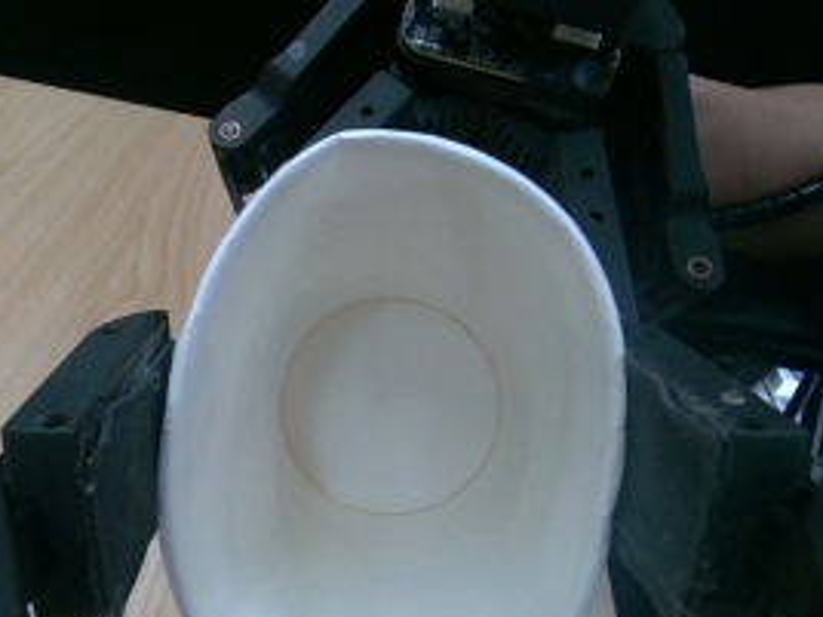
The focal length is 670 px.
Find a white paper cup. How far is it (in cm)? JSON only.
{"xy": [397, 409], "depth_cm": 13.1}
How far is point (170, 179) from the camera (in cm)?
40.2
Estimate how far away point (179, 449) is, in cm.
9.3
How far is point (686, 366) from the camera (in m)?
0.09
